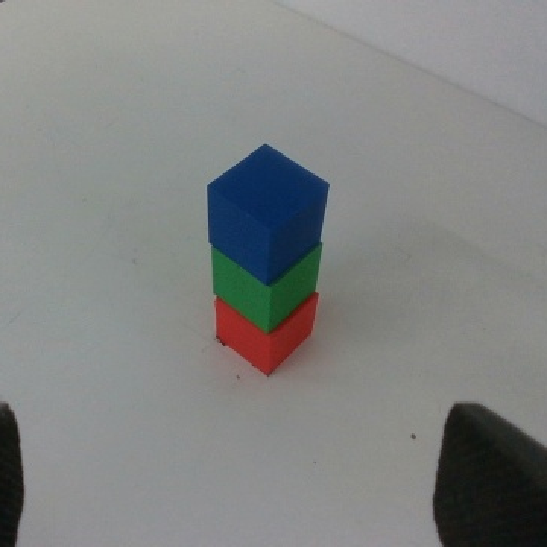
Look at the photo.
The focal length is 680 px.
| estimated depth of the blue cube at x=268, y=196 | 38 centimeters |
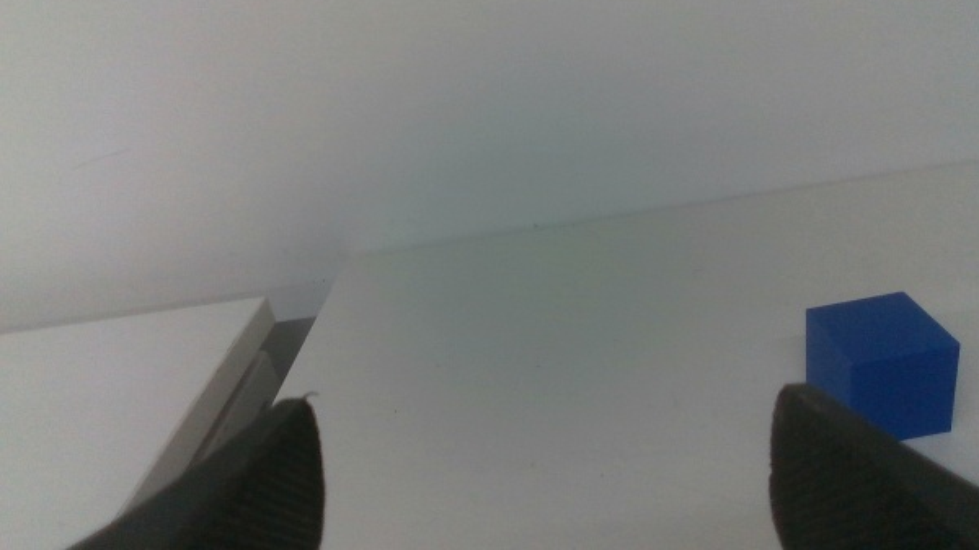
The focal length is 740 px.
| estimated depth of the blue cube | 34 centimeters |
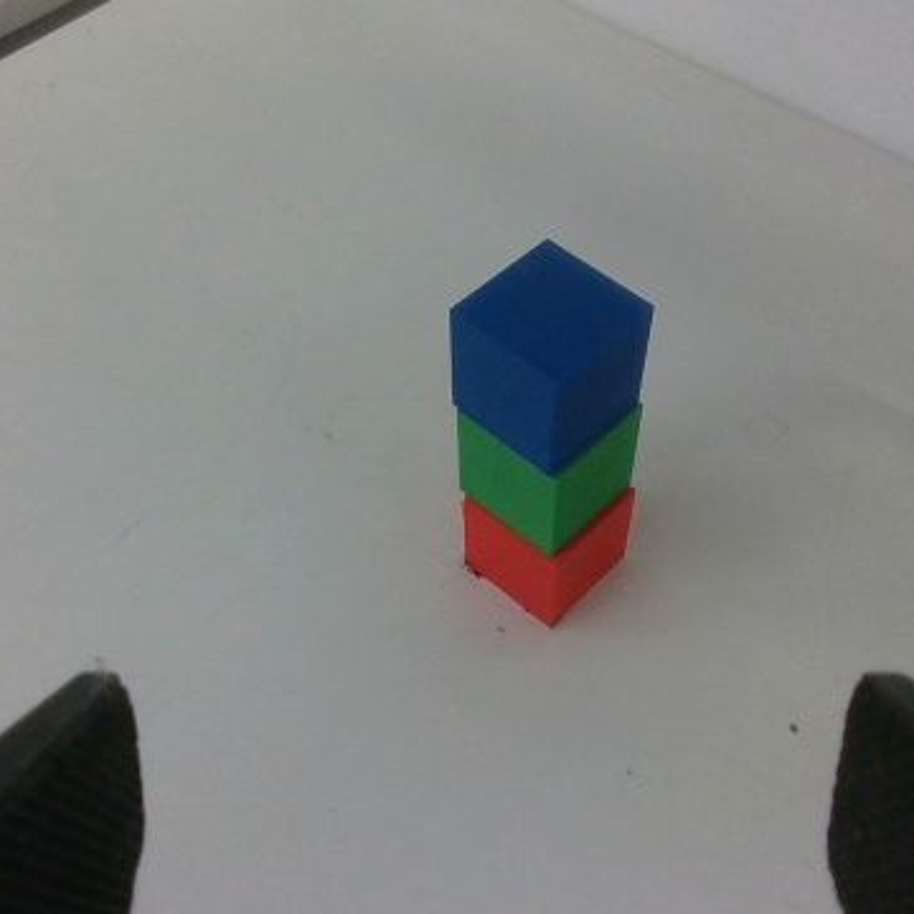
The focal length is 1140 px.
| estimated depth of the green cube at x=539, y=503 | 42 centimeters |
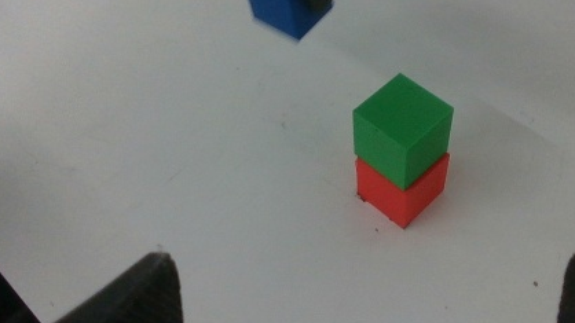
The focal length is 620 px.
| estimated depth of the red cube at x=400, y=204 | 46 centimeters |
